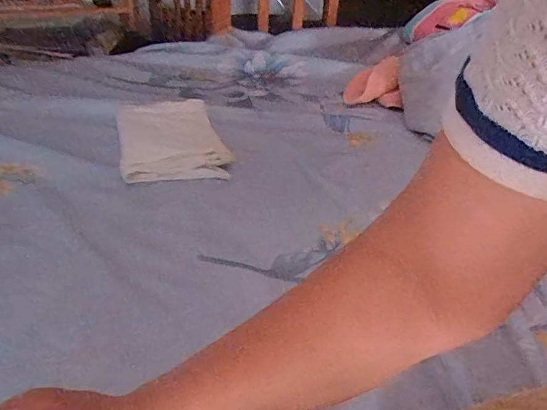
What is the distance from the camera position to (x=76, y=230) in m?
0.58

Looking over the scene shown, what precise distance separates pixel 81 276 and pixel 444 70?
70.2cm

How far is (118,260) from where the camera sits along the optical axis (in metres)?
0.54

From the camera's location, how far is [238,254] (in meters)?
0.56

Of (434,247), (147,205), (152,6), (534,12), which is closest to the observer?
(534,12)

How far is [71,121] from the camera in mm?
776

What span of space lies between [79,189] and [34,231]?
0.309 ft

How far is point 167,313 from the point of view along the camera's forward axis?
48.4 cm

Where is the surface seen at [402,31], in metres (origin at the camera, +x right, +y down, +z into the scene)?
(0.350, -0.472, 1.216)

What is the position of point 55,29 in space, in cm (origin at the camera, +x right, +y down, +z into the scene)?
(-69.1, -55.6, 141.6)

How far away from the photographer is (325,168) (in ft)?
2.39

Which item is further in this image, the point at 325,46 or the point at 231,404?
the point at 325,46

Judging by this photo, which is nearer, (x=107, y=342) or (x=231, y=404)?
(x=231, y=404)

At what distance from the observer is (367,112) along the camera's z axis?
0.89 m

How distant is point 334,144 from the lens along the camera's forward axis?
2.593 feet

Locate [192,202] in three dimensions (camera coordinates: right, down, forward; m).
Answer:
(-0.114, -0.004, 0.633)

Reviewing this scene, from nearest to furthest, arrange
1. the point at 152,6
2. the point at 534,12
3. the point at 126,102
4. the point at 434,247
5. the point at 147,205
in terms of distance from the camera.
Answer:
the point at 534,12 → the point at 434,247 → the point at 147,205 → the point at 126,102 → the point at 152,6

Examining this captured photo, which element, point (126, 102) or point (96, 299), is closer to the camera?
point (96, 299)

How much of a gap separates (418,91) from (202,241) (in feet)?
1.71

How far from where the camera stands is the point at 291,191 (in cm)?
67.7

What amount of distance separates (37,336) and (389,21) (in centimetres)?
115.1

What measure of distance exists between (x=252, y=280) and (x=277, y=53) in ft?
2.18

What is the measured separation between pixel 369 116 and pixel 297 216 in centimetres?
34.3
